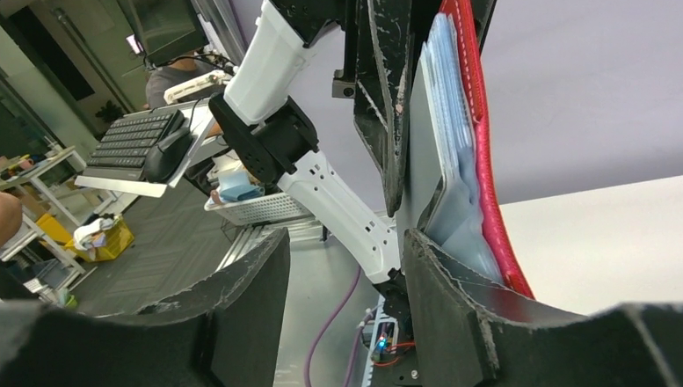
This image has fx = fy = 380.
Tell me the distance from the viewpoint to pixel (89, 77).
4.632m
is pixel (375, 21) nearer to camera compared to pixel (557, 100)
yep
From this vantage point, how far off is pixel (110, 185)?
0.695m
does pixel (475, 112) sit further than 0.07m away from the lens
yep
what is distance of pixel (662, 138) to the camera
0.629m
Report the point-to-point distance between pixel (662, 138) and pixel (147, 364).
0.823m
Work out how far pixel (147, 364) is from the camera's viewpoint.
0.051m
